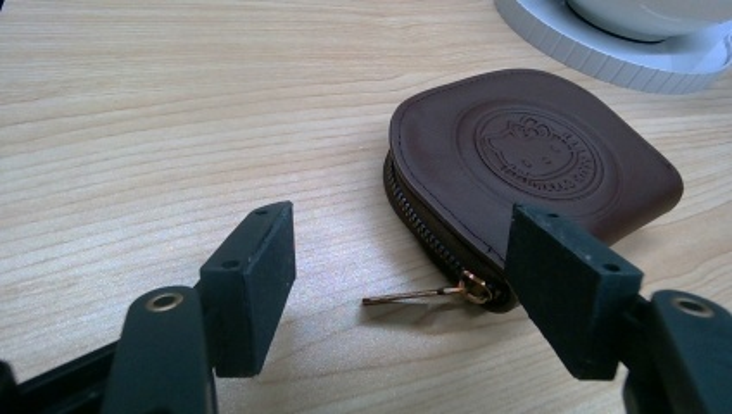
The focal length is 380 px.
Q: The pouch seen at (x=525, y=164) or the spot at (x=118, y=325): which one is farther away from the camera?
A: The pouch seen at (x=525, y=164)
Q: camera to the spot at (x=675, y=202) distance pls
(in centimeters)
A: Roughly 14.7 cm
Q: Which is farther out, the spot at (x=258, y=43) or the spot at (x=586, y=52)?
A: The spot at (x=586, y=52)
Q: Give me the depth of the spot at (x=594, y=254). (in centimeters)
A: Roughly 7.1 cm
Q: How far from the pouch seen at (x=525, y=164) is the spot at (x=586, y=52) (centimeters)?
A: Roughly 15.0 cm
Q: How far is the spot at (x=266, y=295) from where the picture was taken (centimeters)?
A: Roughly 7.9 cm
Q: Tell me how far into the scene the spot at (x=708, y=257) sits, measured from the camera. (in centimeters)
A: Roughly 16.1 cm
